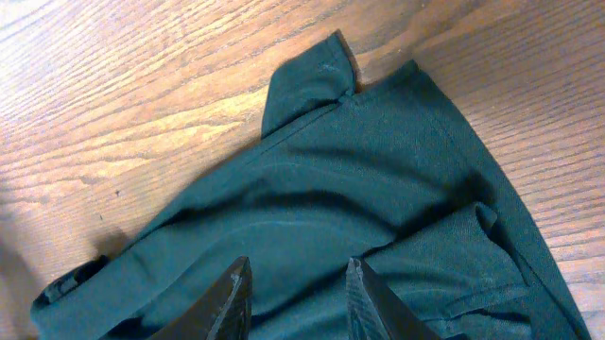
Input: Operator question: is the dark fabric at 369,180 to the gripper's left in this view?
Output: no
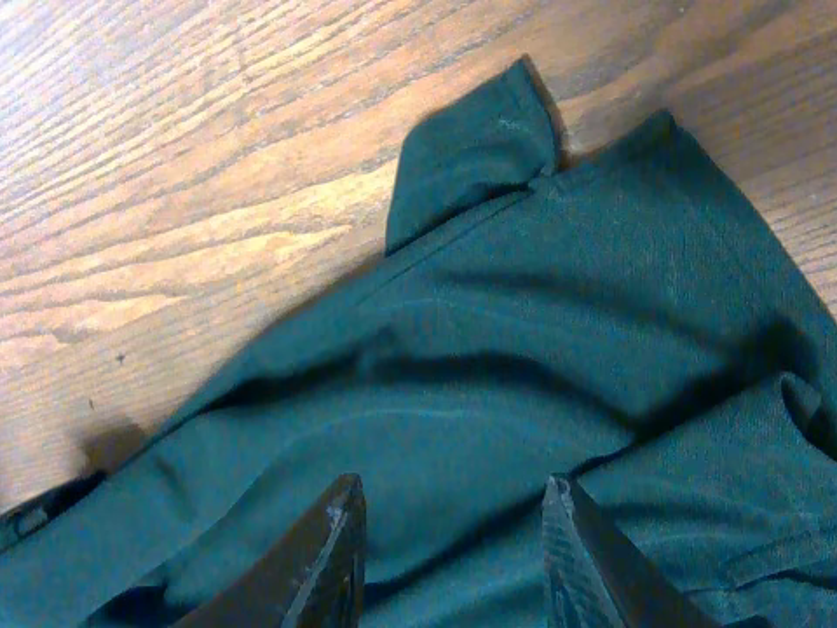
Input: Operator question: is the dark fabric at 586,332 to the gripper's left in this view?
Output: no
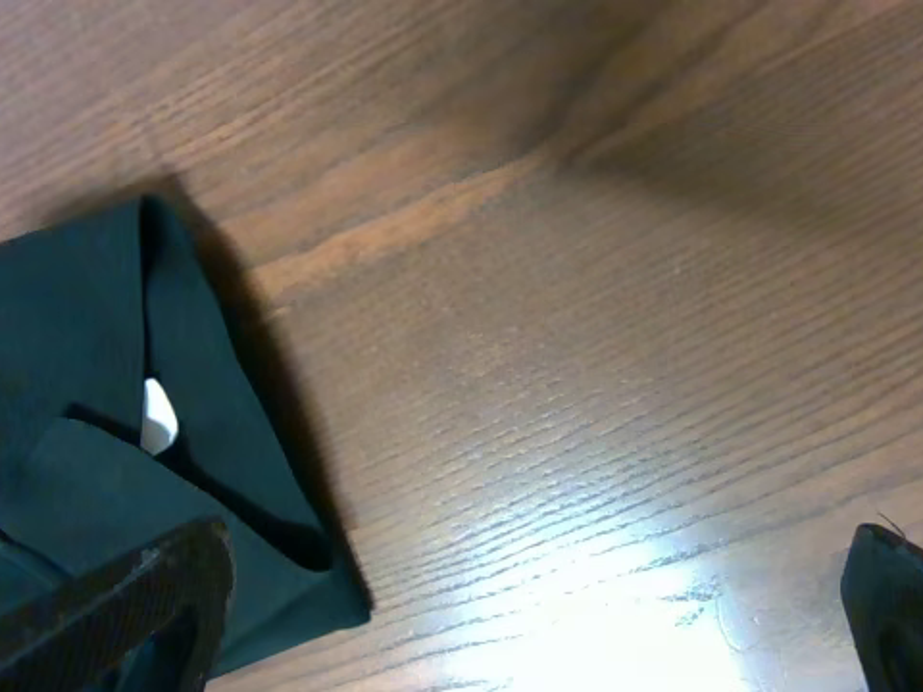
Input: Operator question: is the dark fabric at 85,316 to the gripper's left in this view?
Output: yes
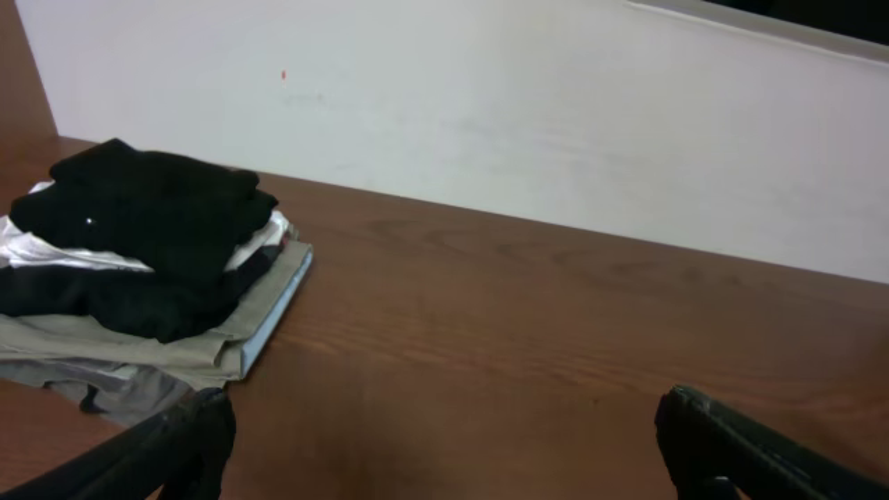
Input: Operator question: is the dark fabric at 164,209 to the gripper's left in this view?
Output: yes
